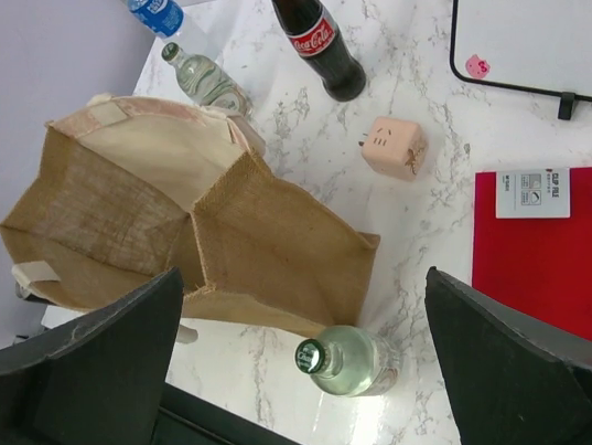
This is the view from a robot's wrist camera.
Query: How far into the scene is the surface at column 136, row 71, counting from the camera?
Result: The depth is 38.2 in.
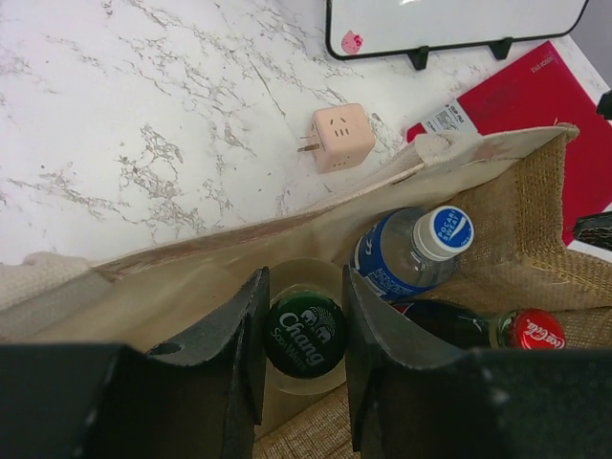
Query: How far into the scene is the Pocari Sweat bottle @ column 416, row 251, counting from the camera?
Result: The depth is 9.5 in.
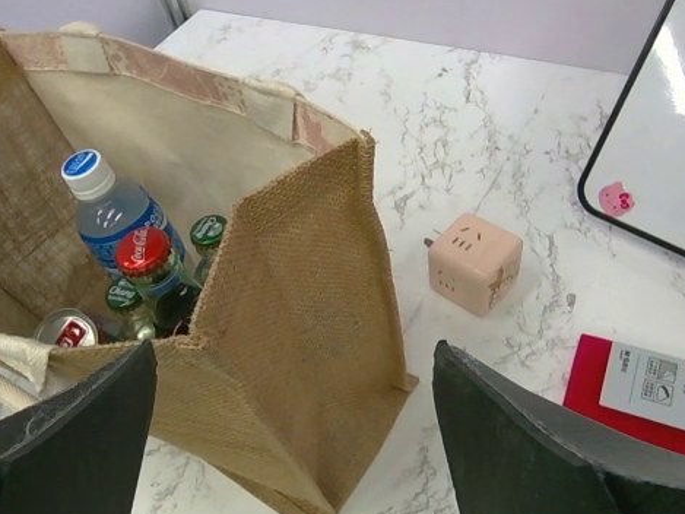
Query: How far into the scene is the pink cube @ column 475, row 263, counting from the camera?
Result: The depth is 18.1 in.
